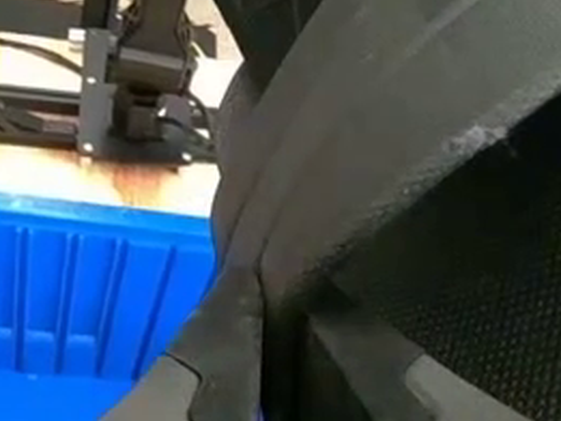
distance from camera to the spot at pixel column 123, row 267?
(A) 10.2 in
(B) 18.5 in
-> B
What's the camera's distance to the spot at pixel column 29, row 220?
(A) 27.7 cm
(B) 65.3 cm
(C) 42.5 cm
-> C
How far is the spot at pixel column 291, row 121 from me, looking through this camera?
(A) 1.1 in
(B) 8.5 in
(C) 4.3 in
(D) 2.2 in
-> C
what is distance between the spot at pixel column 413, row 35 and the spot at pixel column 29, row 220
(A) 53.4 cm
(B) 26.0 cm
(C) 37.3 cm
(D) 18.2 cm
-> C
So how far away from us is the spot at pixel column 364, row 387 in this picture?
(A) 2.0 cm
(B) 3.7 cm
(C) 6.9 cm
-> C
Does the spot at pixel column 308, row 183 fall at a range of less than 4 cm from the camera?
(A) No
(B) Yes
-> A
